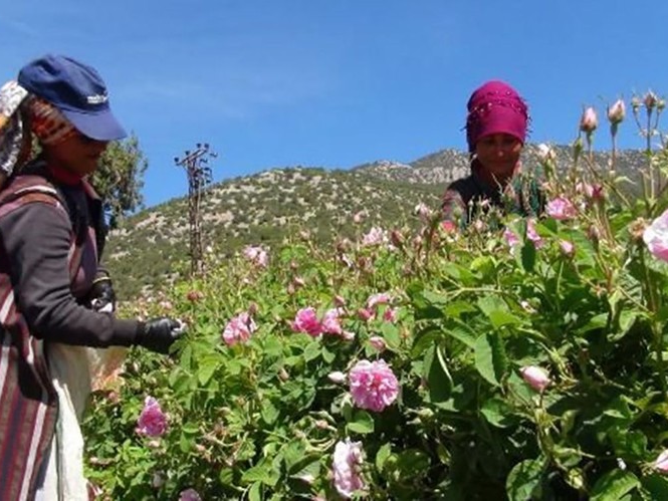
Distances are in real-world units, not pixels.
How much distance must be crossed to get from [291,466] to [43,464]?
0.83 meters

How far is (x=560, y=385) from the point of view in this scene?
1.27 metres

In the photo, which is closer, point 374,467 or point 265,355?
point 374,467

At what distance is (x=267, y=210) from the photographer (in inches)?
1521

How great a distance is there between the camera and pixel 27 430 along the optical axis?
226cm

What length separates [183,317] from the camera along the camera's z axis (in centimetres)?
341

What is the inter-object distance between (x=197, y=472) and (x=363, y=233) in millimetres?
1102

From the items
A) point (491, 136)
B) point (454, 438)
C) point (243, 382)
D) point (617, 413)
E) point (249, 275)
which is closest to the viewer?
point (617, 413)

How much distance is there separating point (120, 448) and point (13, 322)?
956 mm

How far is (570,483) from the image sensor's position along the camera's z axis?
121cm

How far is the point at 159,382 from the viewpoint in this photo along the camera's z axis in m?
2.74

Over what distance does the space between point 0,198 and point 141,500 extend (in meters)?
0.92

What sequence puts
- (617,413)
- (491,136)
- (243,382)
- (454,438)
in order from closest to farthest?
1. (617,413)
2. (454,438)
3. (243,382)
4. (491,136)

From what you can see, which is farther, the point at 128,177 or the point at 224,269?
the point at 128,177

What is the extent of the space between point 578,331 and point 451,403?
0.67ft

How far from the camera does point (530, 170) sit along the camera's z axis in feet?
7.98

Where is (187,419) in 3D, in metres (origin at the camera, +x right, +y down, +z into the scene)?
(-0.35, 0.41, 2.31)

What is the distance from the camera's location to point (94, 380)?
3017mm

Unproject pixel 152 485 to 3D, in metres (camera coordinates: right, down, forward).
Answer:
(-0.49, 0.63, 2.57)

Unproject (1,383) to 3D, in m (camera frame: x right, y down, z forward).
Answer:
(-0.78, 0.31, 2.25)

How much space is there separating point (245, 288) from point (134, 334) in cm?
127

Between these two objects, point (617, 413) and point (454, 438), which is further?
point (454, 438)

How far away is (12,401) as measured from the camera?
226 centimetres
